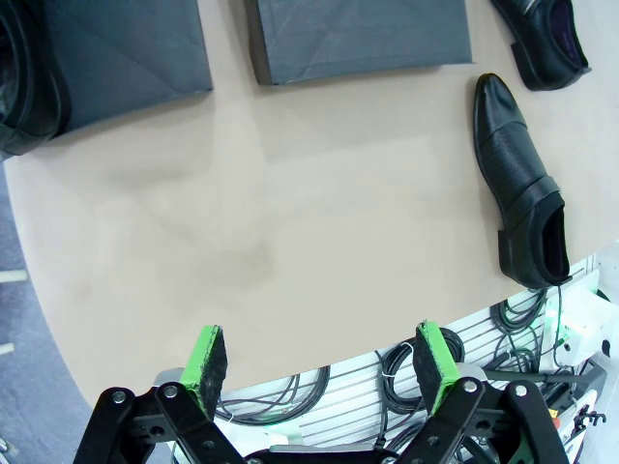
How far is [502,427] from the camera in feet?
0.281

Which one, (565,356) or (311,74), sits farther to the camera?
(565,356)

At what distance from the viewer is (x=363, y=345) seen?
0.402m

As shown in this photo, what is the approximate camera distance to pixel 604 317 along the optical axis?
0.553 meters

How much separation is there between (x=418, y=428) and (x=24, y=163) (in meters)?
0.766

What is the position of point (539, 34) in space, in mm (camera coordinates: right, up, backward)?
(289, 253, -316)

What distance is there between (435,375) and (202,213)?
11.15 inches

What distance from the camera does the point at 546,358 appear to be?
0.681 meters

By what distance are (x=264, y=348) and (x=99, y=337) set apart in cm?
19.2

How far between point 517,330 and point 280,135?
63.7 centimetres

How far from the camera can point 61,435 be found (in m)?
1.193

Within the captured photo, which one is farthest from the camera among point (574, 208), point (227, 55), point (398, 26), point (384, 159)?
point (574, 208)

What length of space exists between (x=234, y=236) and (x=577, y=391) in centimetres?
115.0

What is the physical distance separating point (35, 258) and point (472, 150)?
1.738 ft

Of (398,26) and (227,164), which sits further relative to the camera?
(227,164)

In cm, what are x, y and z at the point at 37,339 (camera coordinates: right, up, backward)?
(-114.5, -43.9, -110.7)

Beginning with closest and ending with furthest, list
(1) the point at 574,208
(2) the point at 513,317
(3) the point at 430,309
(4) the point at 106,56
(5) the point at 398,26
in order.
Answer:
(4) the point at 106,56
(5) the point at 398,26
(3) the point at 430,309
(1) the point at 574,208
(2) the point at 513,317

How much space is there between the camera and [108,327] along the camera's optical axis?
1.099 feet

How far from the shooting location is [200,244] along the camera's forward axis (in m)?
0.342

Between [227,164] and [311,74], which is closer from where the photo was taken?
[311,74]

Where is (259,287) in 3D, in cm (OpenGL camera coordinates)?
(-5.2, -5.5, -36.3)

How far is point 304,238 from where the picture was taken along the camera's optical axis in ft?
1.194

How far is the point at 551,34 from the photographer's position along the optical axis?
0.303 m
